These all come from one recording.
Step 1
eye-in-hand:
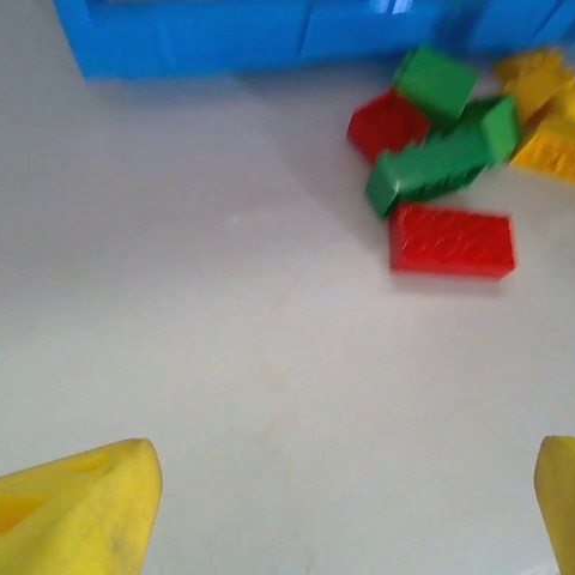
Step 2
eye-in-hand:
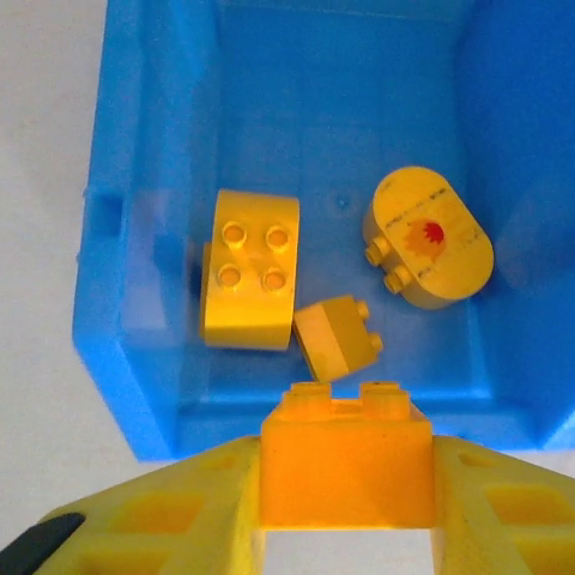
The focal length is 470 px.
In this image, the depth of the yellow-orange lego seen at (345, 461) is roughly 8.5 cm.
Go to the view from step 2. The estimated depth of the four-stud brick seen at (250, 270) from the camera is 17.3 cm.
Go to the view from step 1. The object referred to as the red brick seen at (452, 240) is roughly 6.5 cm long.
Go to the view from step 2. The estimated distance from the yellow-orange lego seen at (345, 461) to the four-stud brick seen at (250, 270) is 10.1 cm.
